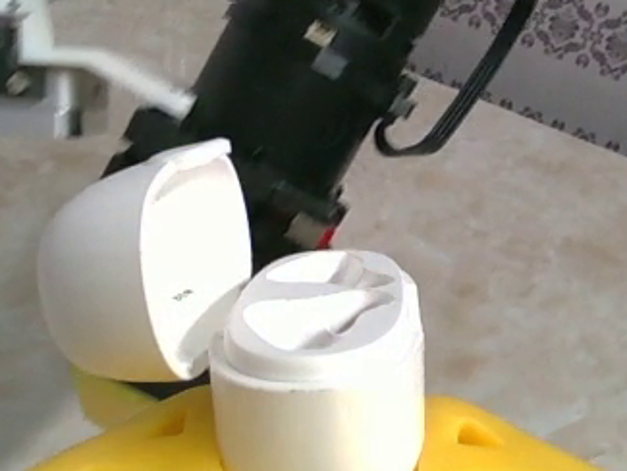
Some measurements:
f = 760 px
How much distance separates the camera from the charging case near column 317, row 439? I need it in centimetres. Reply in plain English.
It's roughly 6.9 cm from the lens.
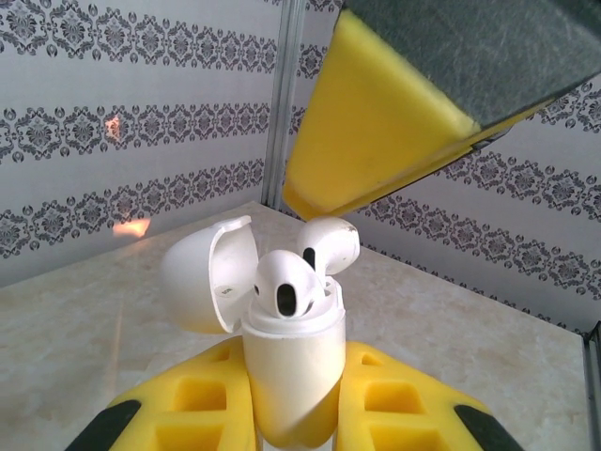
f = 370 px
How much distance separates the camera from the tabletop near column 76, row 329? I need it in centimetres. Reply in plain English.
It's roughly 46.0 cm from the lens.
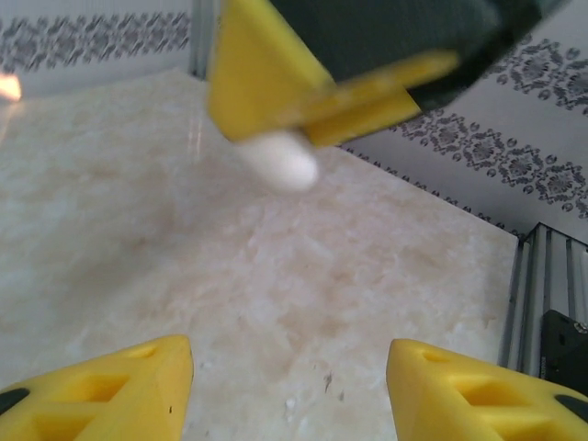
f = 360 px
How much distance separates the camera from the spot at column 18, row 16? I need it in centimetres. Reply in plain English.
It's roughly 49.3 cm from the lens.
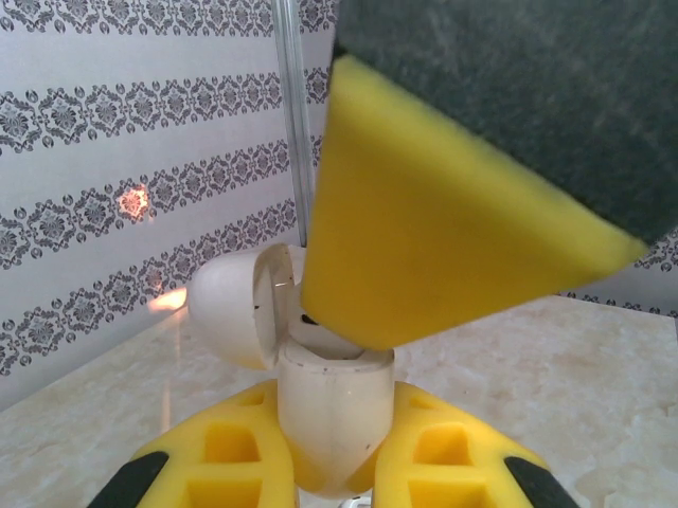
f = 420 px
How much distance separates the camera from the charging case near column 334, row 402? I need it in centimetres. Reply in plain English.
It's roughly 6.4 cm from the lens.
